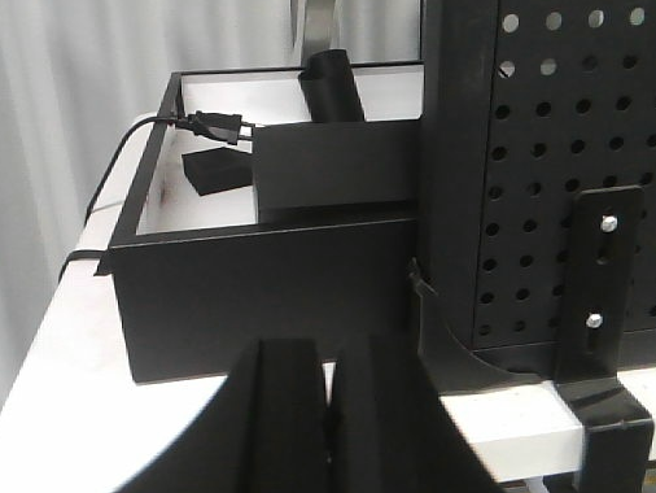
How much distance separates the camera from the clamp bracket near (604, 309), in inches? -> 10.9
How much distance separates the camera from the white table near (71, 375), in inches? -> 12.2
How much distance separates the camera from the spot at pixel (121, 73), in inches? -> 36.2
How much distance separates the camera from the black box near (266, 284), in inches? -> 11.3
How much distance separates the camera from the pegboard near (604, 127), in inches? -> 9.7
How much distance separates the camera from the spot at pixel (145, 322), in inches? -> 11.3
